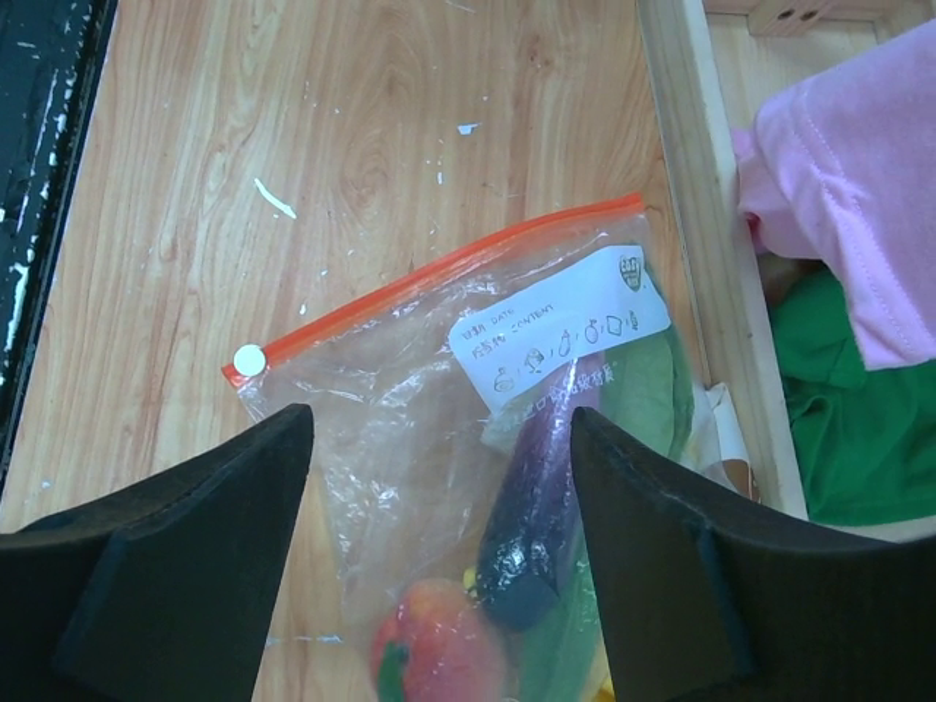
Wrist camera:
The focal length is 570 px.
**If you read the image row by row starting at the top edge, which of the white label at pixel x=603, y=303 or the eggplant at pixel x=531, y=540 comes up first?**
The white label.

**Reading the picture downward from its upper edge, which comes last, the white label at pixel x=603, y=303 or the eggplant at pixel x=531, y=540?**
The eggplant.

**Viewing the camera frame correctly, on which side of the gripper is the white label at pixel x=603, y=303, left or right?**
Right.

